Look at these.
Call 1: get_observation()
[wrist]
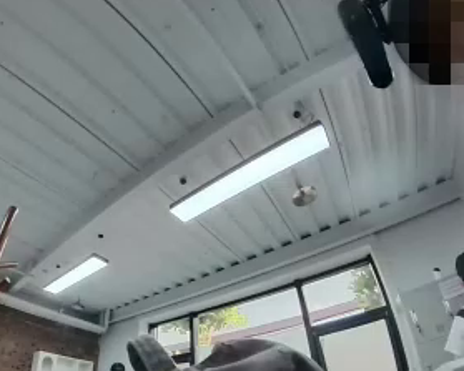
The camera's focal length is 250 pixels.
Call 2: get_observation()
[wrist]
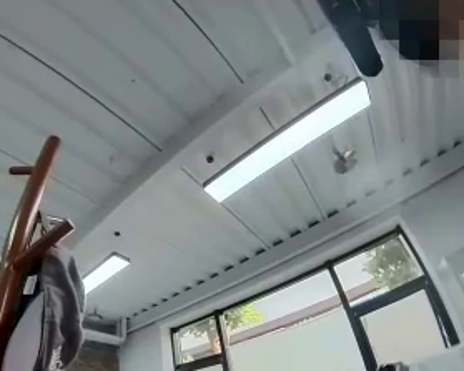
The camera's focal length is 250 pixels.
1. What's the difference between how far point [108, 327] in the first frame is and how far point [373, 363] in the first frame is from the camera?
Point [108, 327] in the first frame is farther by 1.25 metres.
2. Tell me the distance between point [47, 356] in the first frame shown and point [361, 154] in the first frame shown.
Looks like 4.48 metres.
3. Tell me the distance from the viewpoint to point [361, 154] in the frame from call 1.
Roughly 2.18 metres.
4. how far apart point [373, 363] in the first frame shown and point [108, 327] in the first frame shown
The distance is about 3.90 metres.
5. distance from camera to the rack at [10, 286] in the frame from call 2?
Somewhere near 0.21 metres.
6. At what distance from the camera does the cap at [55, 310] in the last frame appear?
About 0.22 metres from the camera.
